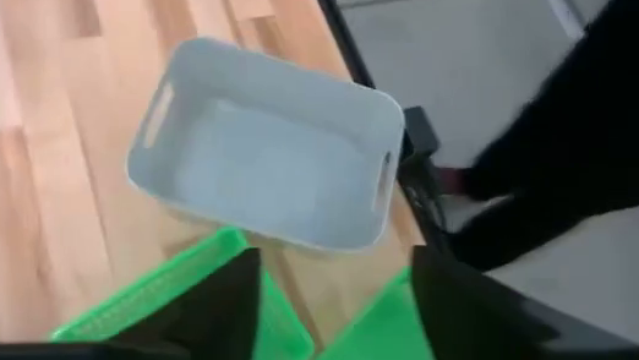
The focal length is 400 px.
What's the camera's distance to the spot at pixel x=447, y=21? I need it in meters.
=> That's 1.533 meters.
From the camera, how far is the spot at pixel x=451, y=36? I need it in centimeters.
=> The depth is 151.1 centimeters.
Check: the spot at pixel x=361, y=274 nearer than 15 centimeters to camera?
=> no
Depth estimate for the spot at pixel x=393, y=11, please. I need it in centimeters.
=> It's roughly 149.7 centimeters from the lens.
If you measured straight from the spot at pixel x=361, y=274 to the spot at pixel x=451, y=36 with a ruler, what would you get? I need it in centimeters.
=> Straight line: 137.5 centimeters.
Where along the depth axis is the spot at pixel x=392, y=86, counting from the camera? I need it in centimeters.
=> 138.0 centimeters.
